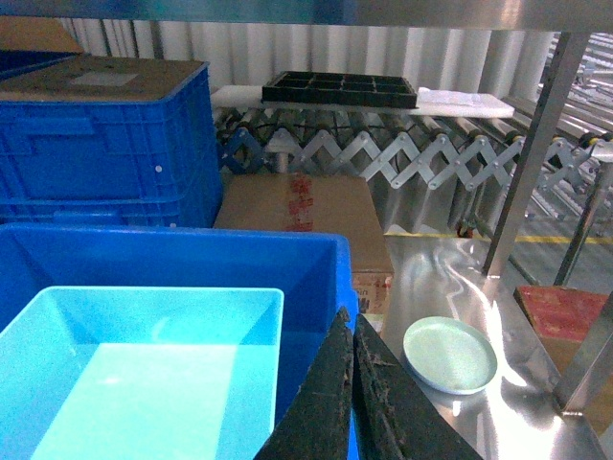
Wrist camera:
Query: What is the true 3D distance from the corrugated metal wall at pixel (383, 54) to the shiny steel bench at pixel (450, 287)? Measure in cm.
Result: 111.7 cm
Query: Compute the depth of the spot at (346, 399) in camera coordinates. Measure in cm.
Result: 7.6 cm
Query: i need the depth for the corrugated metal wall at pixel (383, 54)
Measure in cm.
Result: 163.4 cm
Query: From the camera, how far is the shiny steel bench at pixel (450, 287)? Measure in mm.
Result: 984 mm
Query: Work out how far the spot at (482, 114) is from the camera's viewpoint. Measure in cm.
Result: 125.1 cm
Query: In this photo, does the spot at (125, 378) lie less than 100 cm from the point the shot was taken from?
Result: yes
